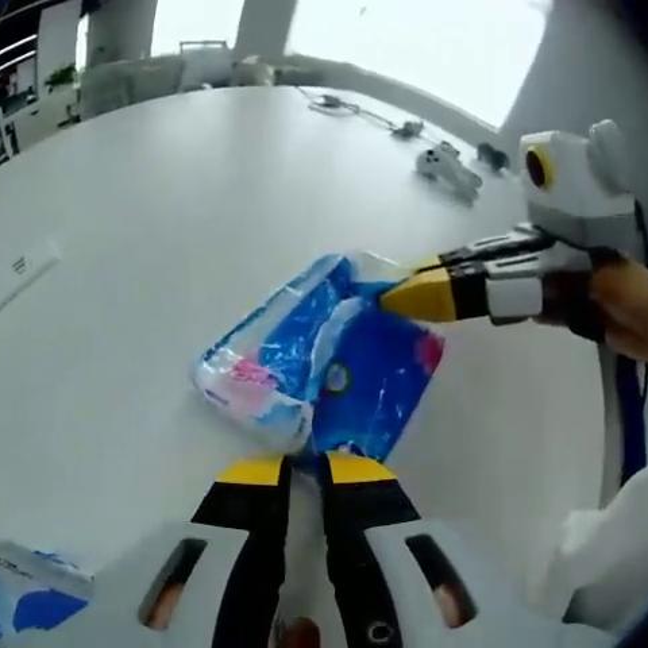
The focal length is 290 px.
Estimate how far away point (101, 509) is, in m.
0.099
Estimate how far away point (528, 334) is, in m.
0.237
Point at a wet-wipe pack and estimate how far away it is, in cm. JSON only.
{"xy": [320, 371], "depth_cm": 13.5}
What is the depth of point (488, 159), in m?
0.751
